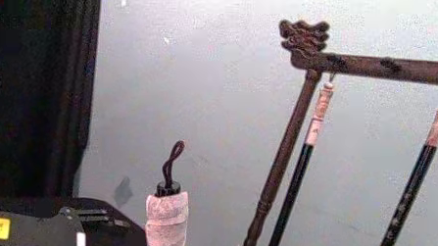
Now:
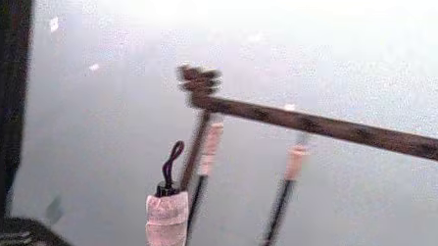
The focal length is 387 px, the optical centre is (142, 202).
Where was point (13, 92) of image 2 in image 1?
[81, 71]
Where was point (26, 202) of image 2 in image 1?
[94, 183]
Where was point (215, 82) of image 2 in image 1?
[324, 36]
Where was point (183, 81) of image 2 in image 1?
[283, 39]
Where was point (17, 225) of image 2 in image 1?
[86, 206]
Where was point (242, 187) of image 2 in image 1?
[338, 163]
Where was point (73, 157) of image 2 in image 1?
[144, 135]
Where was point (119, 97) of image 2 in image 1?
[193, 70]
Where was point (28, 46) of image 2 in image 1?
[97, 23]
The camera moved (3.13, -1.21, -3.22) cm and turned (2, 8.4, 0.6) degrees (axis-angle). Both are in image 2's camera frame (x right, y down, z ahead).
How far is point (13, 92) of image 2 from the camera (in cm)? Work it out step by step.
In image 1: (81, 71)
Lens distortion: small
Without the rotation = (81, 71) rotated by (-2, -8.4, -0.6) degrees = (21, 83)
Shift in y = 83 - 92 = -9 px, too small to triangulate
Estimated depth ≈ 94.6 cm
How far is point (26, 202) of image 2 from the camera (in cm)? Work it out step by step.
In image 1: (94, 183)
Lens distortion: small
Without the rotation = (94, 183) rotated by (-2, -8.4, -0.6) degrees = (35, 197)
Shift in x = 35 - 26 = 9 px, too small to triangulate
Estimated depth ≈ 97.5 cm
